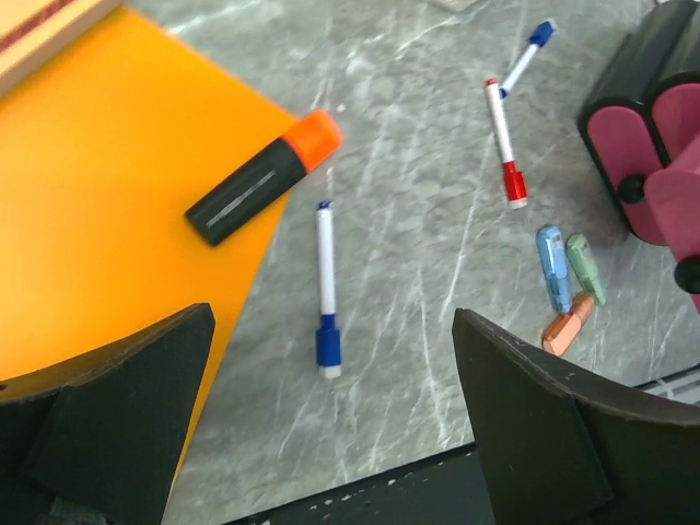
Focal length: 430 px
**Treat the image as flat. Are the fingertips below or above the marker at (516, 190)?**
Below.

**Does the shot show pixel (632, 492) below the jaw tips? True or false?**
True.

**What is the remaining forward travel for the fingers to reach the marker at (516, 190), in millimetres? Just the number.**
205

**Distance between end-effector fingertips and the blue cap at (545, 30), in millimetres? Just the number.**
389

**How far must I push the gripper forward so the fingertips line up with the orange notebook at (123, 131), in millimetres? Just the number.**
108

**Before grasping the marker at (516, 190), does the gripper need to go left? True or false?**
False.

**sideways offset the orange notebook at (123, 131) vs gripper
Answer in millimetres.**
111 left

